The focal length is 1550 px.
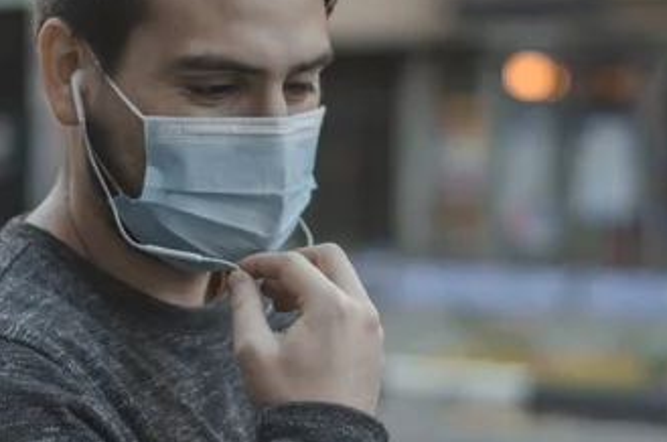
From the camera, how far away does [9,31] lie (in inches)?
846

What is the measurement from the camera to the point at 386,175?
18.6 metres

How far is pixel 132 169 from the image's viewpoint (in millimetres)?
1420

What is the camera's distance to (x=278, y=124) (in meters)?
1.42

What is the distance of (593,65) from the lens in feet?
54.5

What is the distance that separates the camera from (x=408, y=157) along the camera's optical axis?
18.4 m

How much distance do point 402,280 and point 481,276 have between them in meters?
0.81

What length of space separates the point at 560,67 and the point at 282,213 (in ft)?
50.5

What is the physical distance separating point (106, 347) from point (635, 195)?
50.5 ft

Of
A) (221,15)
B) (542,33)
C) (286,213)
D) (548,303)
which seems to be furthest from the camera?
(542,33)

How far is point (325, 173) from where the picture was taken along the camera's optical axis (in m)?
18.4

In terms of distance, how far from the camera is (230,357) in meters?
1.44

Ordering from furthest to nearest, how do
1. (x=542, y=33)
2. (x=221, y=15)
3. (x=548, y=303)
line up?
1. (x=542, y=33)
2. (x=548, y=303)
3. (x=221, y=15)

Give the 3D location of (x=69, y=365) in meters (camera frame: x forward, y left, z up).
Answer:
(1.23, 0.21, -0.11)

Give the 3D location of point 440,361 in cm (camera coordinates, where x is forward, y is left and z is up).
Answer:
(1078, -75, -98)

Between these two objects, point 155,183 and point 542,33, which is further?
point 542,33

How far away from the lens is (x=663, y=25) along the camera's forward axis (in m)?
16.7

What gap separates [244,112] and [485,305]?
1306 centimetres

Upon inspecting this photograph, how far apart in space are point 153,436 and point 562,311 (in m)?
12.9

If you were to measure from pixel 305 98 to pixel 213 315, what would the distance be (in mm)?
218

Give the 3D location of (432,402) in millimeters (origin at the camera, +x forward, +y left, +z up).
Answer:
(10274, -657, -1199)

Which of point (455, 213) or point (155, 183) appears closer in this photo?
point (155, 183)

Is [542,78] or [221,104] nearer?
[221,104]
